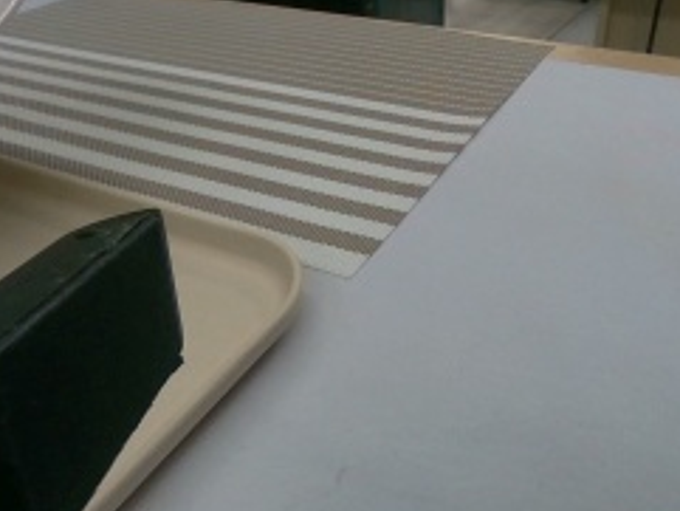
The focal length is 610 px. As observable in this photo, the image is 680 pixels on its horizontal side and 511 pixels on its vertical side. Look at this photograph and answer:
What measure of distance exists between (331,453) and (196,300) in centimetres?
8.1

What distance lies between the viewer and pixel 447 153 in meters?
0.302

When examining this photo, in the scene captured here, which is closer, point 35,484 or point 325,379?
point 35,484

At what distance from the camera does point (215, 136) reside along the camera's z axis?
0.340 metres

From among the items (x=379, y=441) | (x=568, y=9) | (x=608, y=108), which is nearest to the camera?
(x=379, y=441)

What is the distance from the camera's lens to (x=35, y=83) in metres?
0.426

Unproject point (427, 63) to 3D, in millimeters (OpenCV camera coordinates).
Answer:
(60, -131, 413)

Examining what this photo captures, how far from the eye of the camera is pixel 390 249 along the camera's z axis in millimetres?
241

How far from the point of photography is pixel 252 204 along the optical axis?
0.914ft

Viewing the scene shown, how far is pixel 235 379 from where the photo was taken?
18.3cm

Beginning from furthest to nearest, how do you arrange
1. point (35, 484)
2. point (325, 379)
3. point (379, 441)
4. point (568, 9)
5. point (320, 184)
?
1. point (568, 9)
2. point (320, 184)
3. point (325, 379)
4. point (379, 441)
5. point (35, 484)

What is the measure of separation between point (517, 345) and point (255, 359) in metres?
0.082

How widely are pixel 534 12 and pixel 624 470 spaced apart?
319.8 centimetres

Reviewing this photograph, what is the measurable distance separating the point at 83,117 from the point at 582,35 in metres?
2.699

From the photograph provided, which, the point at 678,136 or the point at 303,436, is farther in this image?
the point at 678,136

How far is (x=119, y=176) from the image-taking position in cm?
31.1

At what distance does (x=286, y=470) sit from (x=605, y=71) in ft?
1.095

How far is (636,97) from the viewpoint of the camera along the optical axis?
340 mm

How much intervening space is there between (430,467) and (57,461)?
0.112 meters

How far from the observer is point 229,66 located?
0.432 metres

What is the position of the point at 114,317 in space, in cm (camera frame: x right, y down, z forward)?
(-2.7, 0.7, 7.9)

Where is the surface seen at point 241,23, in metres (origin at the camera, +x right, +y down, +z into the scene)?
(-0.079, -0.190, 0.513)
